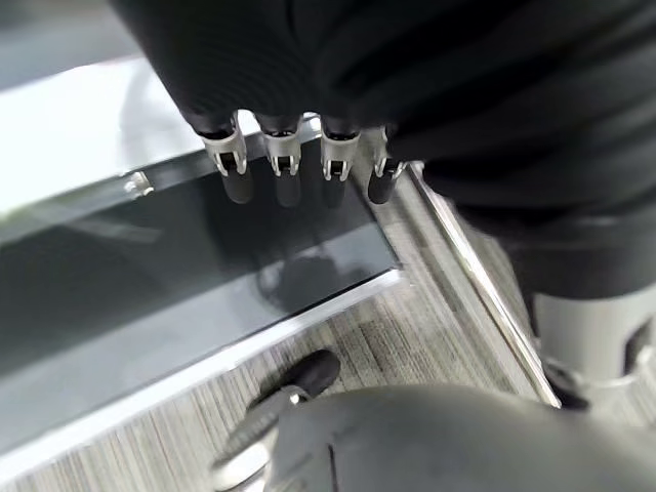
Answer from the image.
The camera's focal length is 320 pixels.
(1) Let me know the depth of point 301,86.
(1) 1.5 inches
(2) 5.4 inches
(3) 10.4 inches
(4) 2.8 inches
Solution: (4) 2.8 inches
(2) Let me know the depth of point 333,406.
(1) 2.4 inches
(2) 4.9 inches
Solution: (2) 4.9 inches
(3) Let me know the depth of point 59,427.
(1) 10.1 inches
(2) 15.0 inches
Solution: (2) 15.0 inches
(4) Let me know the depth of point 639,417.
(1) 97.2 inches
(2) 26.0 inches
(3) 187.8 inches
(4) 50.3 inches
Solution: (2) 26.0 inches
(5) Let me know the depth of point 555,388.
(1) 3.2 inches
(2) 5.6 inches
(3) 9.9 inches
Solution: (1) 3.2 inches
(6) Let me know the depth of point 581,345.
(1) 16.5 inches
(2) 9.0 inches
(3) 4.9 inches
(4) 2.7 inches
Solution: (4) 2.7 inches
